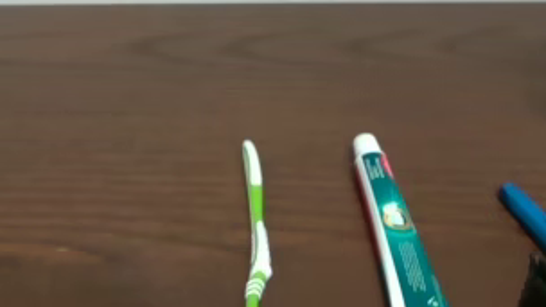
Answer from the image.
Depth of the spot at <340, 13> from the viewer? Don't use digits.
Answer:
Sixty centimetres
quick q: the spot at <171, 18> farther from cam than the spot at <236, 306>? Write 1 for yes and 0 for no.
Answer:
1
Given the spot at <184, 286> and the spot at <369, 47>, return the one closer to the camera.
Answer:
The spot at <184, 286>
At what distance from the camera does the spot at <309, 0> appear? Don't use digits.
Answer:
Sixty-two centimetres
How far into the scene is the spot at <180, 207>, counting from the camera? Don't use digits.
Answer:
Thirty-six centimetres
